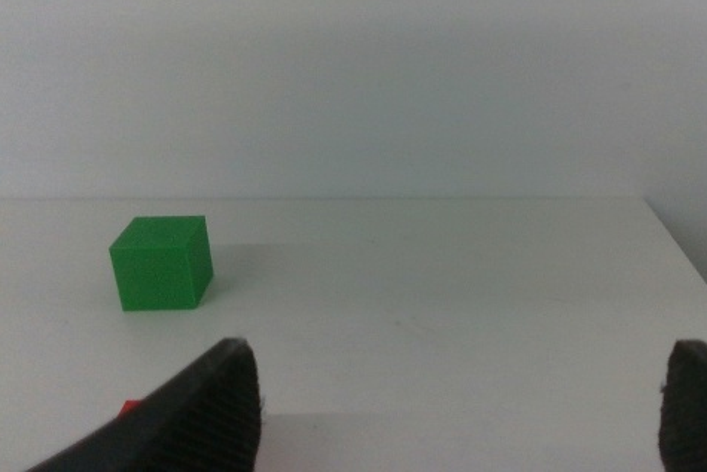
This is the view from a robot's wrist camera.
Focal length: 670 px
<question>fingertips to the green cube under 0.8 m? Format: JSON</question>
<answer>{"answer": true}</answer>
